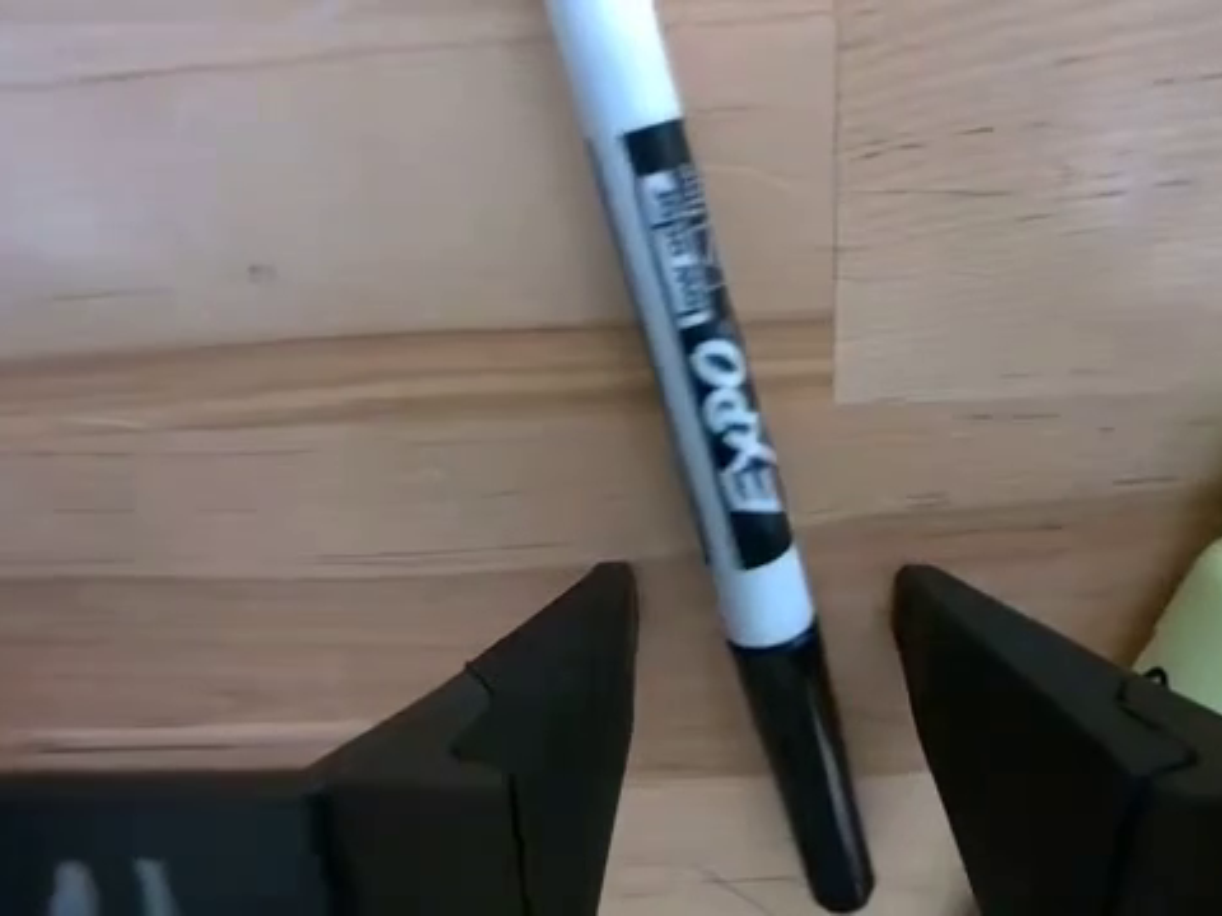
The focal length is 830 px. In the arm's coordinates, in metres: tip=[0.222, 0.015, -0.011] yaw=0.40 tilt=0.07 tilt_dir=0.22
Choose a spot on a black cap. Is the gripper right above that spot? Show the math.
Black cap: at (805, 764)
Where the gripper would land: (786, 609)
Error right in the picture ≈ 0.000 m
Error up in the picture ≈ -0.014 m
Picture right, in the arm's axes = (cos(yaw), sin(yaw)) = (cos(0.40), sin(0.40)) = (0.921, 0.389)
Picture up, in the arm's axes = (-sin(yaw), cos(yaw)) = (-0.389, 0.921)
Move = error right × picture right + error up × picture up = 0.000 × (0.921, 0.389) + (-0.014) × (-0.389, 0.921) = (0.005, -0.013) m
New position = tip + move = (0.222, 0.015) + (0.005, -0.013) = (0.227, 0.002) m
Distance to move = √(0.005² + (-0.013)²) = 0.014 m
Lined up (within 0.02 m)? 0.014 < 0.02, so yes
